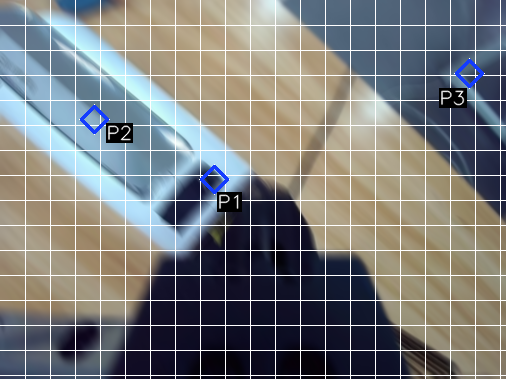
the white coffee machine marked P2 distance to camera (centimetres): 15.7
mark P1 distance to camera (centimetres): 16.7
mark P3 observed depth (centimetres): 143.6
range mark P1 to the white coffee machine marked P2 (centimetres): 8.9
